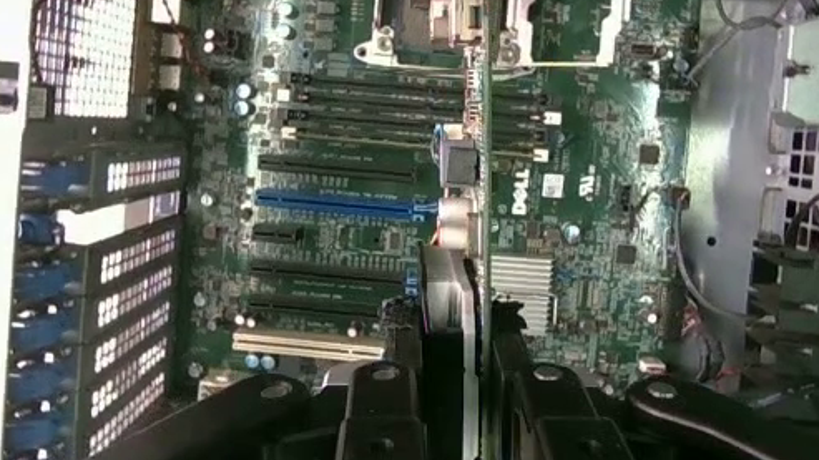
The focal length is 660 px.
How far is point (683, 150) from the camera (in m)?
0.37
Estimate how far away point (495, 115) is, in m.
0.37
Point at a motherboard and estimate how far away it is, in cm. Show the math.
Pixel: (318, 87)
Opposite edges: (163, 112), (685, 145)
Size in the image = √((685 - 163)² + (145 - 112)²) = 523 px
Real size ≈ 29.9 cm
Distance = focal length × real size / size in the image = 660 × 29.9 / 523 = 37.7 cm
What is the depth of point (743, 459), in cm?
8.7
